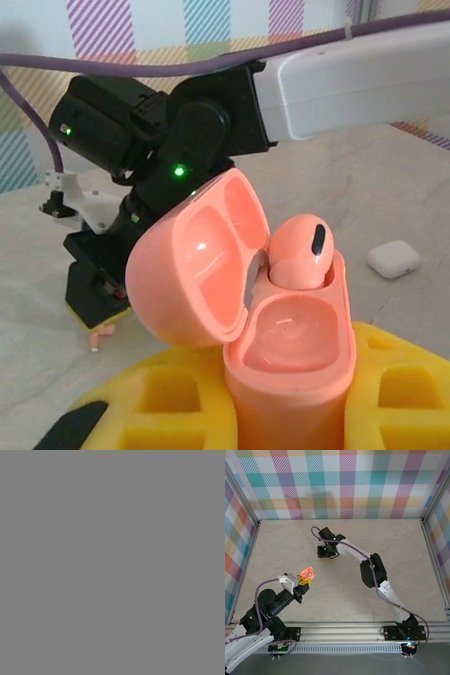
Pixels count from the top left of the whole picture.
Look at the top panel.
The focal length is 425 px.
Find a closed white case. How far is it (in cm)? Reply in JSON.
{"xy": [395, 259], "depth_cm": 49.2}
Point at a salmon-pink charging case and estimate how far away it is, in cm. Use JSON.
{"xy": [293, 365], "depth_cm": 6.5}
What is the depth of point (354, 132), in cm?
85.1
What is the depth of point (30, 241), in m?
0.51
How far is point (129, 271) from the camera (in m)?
0.06
